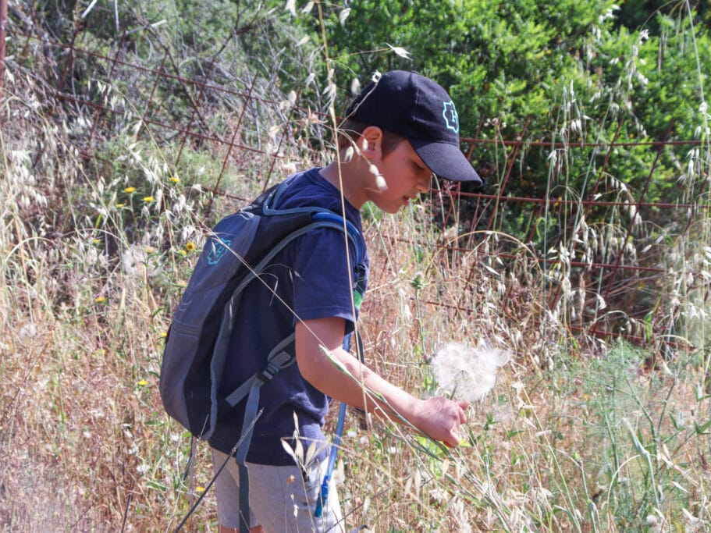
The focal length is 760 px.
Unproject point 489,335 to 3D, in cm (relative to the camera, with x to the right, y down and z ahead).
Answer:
(52, 26, 293)

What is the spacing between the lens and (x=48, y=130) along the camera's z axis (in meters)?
3.52

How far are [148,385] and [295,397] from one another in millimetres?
1211

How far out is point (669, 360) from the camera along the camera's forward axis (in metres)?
2.49

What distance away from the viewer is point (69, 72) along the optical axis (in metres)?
5.44

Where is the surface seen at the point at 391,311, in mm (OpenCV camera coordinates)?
(128, 161, 2700)

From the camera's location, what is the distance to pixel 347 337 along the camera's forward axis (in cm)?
167

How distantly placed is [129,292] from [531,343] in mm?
1649

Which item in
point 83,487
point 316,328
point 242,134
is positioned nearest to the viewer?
point 316,328

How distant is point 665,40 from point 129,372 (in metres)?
2.19

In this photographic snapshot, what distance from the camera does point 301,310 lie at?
146 centimetres

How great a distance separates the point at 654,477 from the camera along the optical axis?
171 centimetres

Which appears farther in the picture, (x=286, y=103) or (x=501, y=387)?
(x=501, y=387)

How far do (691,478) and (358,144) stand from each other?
1040 millimetres

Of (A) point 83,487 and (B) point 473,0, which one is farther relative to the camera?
(B) point 473,0

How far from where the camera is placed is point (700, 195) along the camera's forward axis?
201 centimetres

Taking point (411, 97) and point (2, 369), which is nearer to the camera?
point (411, 97)

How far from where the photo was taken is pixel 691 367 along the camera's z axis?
225cm

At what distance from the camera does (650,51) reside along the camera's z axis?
212 inches

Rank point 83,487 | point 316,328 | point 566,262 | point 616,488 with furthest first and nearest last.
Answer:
point 566,262 > point 83,487 > point 616,488 > point 316,328

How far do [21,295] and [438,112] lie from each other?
2356 mm

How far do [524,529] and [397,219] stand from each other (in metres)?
1.89

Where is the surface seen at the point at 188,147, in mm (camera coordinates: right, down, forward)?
(-1076, -769, 4885)
